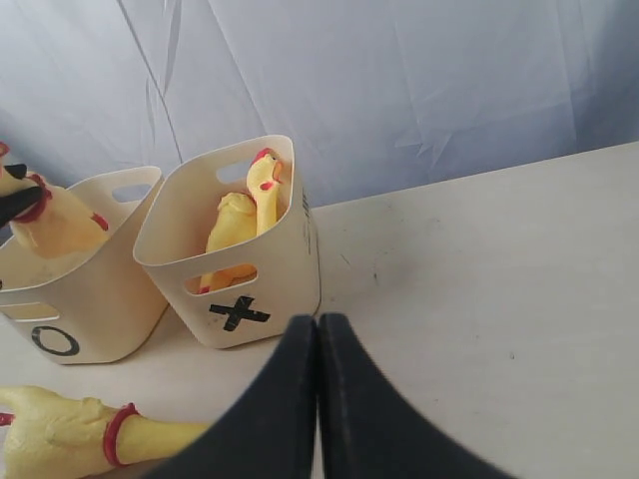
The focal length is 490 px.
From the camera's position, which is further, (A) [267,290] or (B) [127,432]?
(A) [267,290]

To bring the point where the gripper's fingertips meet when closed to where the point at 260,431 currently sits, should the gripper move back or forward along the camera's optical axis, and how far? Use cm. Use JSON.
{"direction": "back", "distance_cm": 5.0}

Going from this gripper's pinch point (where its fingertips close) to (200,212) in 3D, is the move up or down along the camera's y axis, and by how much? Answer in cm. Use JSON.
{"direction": "up", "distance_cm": 4.4}

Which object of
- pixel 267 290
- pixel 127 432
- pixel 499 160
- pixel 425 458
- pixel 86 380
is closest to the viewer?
pixel 425 458

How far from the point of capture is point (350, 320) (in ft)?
1.793

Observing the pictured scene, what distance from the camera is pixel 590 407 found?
0.393 metres

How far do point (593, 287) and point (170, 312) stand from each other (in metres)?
0.500

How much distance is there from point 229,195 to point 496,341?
0.395m

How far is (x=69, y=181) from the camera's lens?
3.310ft

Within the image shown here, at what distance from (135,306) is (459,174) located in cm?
56.3

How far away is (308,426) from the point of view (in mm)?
76

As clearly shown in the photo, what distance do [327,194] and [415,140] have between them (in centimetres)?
19.4

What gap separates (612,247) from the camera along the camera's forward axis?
522 mm

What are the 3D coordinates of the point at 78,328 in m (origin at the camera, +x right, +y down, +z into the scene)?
(-0.273, 0.125, 0.566)

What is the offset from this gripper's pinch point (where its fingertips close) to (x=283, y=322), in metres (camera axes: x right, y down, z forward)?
(-0.040, 0.081, 0.424)

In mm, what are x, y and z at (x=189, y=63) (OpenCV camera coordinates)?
(-207, -251, 797)

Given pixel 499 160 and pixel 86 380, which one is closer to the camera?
pixel 86 380

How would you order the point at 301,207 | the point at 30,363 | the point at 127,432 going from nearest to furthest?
the point at 127,432
the point at 301,207
the point at 30,363

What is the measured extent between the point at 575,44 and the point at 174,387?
69.5 centimetres

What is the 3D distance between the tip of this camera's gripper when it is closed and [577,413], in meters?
0.360

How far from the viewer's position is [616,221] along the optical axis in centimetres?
55.4

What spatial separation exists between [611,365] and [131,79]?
2.564 ft

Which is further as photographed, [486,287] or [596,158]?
[596,158]

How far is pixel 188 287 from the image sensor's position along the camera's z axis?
0.509 metres

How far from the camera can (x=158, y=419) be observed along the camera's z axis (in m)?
0.514

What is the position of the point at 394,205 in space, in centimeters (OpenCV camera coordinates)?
(11.2, -2.0, 71.1)

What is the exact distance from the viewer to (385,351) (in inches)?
19.57
